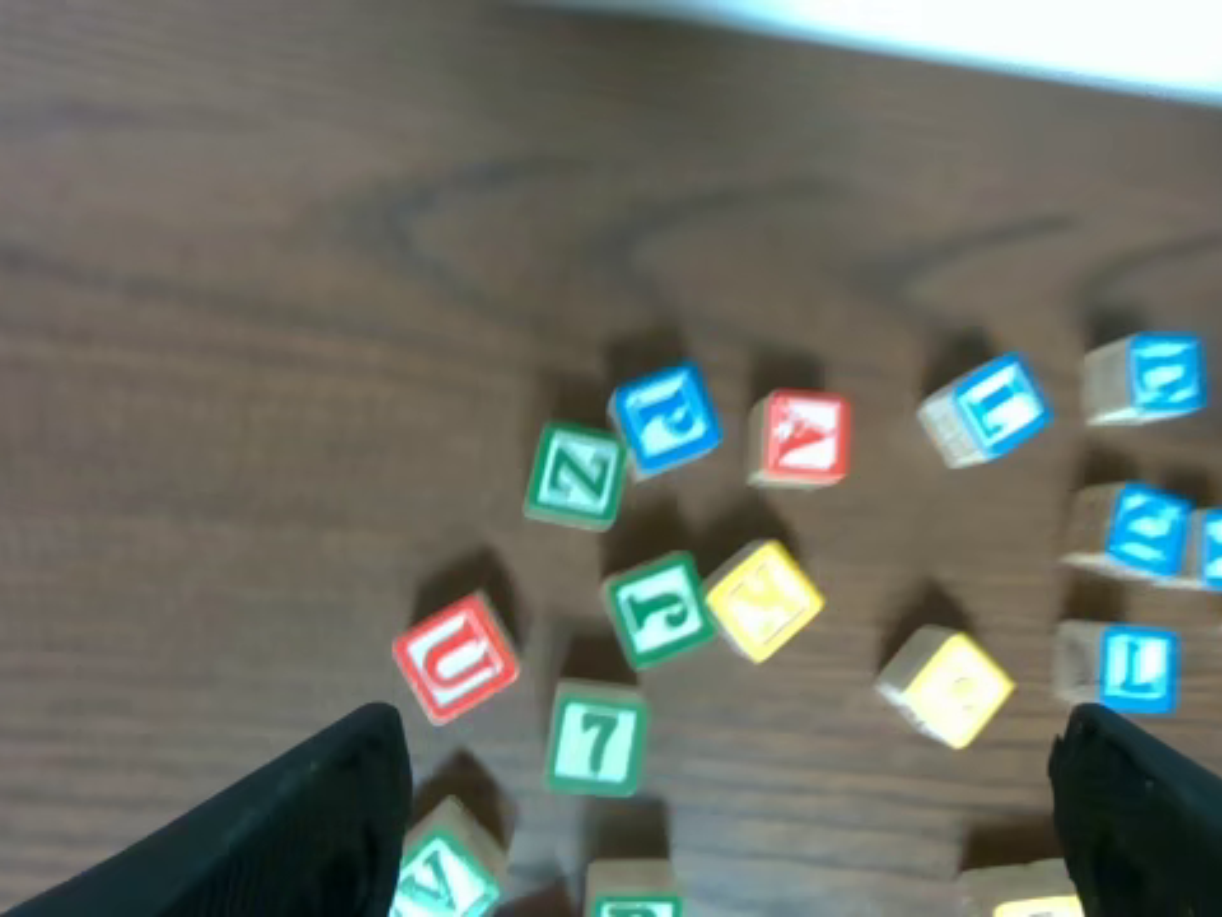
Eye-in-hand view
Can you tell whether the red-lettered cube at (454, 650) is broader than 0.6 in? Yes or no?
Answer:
yes
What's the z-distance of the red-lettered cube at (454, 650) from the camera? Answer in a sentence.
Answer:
It's about 10 in away.
